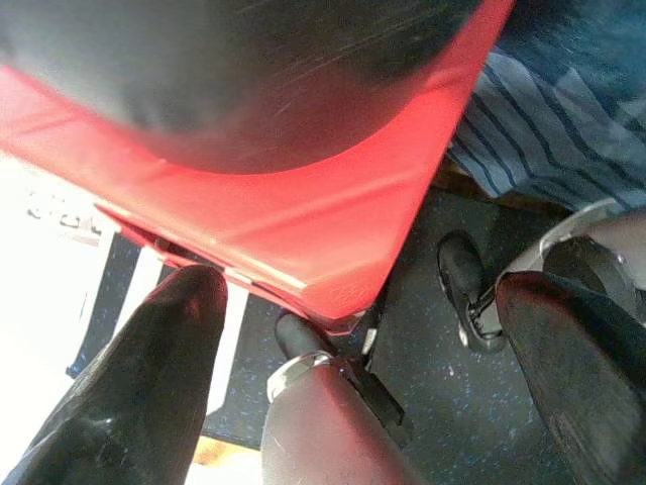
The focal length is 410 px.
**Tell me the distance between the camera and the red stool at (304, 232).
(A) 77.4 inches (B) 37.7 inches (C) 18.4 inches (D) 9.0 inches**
D

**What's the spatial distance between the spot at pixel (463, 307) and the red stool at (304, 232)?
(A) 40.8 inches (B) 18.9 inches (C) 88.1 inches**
B

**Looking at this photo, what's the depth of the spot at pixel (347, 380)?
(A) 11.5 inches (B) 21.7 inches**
A

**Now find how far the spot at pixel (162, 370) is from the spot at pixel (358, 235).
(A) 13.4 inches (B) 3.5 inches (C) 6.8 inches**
C

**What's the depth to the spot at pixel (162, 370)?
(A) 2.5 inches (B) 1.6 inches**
A

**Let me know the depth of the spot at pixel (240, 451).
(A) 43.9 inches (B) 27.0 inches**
B

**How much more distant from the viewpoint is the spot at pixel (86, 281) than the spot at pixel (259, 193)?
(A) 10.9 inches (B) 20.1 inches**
B

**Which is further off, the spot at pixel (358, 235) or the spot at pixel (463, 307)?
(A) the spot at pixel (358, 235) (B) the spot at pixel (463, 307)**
B

